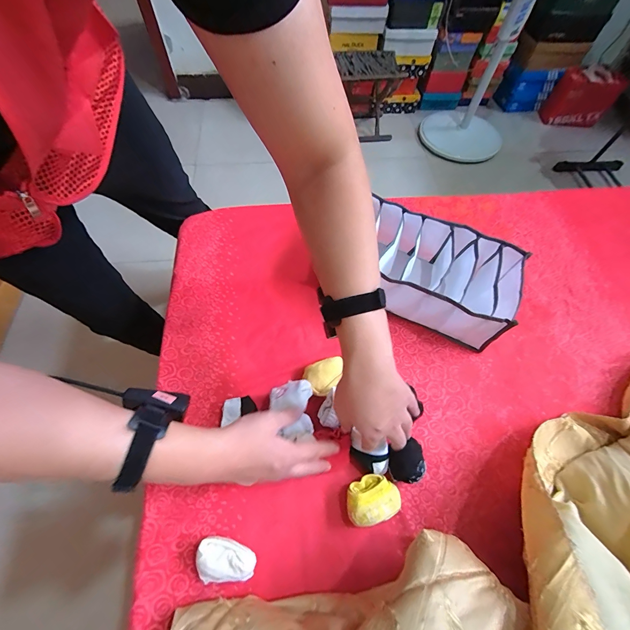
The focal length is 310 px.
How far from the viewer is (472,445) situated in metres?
0.526

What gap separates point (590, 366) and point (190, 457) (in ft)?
2.432

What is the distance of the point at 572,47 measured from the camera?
1.562 m

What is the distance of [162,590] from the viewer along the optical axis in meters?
0.412

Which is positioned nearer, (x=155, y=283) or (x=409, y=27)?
(x=155, y=283)

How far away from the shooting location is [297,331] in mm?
610

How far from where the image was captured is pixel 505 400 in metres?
0.566

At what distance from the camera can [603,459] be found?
47.5 centimetres

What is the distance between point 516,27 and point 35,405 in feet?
6.246

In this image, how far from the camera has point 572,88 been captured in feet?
5.421

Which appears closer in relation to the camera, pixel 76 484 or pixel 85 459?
pixel 85 459

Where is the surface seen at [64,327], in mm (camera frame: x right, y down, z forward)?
(-767, 37, 936)

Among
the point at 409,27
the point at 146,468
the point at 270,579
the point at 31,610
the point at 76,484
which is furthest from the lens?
the point at 409,27

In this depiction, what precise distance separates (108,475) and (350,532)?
354 mm

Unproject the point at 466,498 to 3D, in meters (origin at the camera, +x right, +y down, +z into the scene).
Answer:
(0.243, 0.295, 0.492)

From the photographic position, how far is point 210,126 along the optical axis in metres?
1.811

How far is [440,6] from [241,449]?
6.639ft

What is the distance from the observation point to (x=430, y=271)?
27.14 inches

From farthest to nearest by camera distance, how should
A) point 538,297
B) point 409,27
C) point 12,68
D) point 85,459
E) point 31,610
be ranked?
point 409,27, point 31,610, point 538,297, point 85,459, point 12,68

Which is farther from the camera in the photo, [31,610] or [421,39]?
[421,39]

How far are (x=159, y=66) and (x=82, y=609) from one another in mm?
2399

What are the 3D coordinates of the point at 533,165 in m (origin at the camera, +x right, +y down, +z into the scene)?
(1.218, -0.833, 1.703)

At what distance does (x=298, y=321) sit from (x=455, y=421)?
342mm
